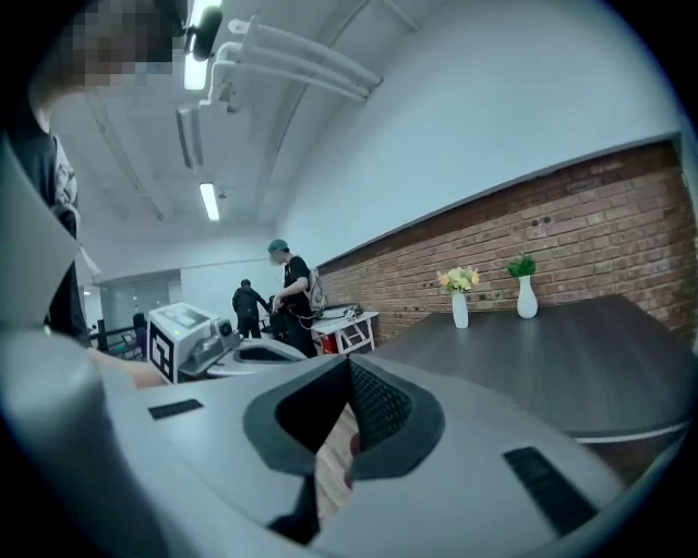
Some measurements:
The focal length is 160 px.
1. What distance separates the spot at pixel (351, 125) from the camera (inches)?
The spot at pixel (351, 125) sits about 53.9 in away.
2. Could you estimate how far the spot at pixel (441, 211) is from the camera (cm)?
Looks like 93.5 cm.
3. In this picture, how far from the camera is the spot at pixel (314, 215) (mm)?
Approximately 2240 mm.
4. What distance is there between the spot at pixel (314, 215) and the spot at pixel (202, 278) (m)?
Estimated: 3.198 m.
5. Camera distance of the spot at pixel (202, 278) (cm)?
Estimated at 310.3 cm.
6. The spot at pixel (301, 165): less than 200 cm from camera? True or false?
false
